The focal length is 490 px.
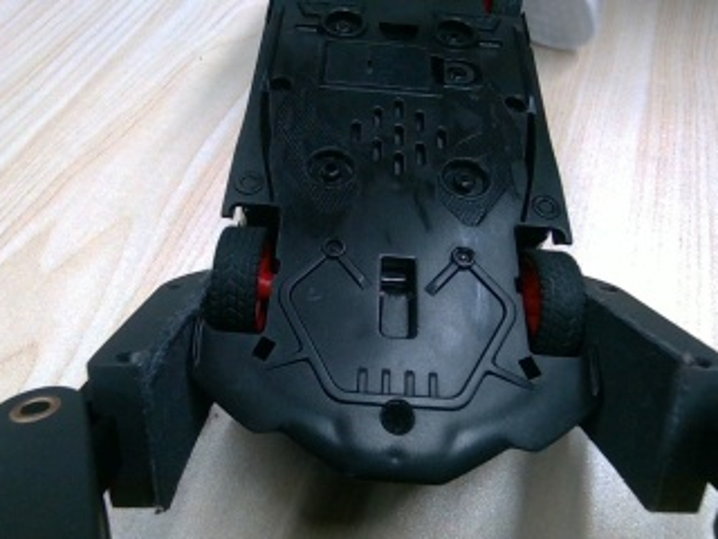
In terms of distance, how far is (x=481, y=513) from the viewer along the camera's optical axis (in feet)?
0.312

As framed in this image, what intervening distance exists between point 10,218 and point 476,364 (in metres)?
0.145

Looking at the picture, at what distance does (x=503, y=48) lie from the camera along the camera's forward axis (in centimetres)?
10.4

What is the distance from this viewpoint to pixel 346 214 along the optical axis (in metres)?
0.084

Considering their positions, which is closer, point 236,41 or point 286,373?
point 286,373

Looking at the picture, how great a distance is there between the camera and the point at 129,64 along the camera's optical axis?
0.178 metres

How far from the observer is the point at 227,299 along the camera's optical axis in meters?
0.077

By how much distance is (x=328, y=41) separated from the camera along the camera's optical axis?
10.1cm

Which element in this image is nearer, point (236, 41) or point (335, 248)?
point (335, 248)

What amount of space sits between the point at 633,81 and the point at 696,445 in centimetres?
12.8

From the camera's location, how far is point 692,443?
0.064 meters

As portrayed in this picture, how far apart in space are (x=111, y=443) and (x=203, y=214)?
8.7 cm

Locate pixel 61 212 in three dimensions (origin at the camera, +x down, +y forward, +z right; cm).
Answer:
(-1.7, 14.3, -9.0)

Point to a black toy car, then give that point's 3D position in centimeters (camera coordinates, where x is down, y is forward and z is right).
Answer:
(393, 203), at (-1.1, 8.5, 0.6)

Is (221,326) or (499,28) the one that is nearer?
(221,326)

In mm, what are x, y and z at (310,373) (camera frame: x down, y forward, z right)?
(15, 72, -7)

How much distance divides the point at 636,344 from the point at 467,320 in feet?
0.076

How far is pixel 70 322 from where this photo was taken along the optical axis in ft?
0.405
